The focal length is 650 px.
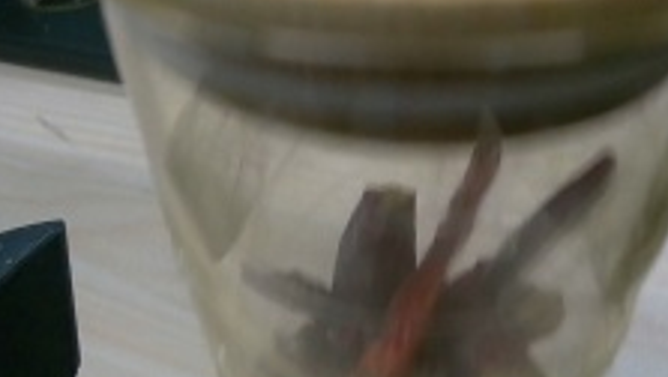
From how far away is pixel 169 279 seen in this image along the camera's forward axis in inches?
8.90

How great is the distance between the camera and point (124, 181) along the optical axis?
0.266 meters

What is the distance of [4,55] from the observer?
333 mm

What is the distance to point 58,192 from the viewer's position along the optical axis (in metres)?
0.262

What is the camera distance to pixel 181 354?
8.02 inches

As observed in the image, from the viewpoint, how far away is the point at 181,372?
0.199 metres

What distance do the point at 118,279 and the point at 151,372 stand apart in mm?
42

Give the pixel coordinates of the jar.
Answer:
(429, 258)

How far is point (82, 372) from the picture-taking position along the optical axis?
7.90 inches

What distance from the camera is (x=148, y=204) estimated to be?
25.4cm

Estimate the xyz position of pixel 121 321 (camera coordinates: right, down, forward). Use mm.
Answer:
(-70, 44, 214)

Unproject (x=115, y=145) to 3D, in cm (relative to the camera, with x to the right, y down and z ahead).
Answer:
(-9.5, -1.9, 28.2)
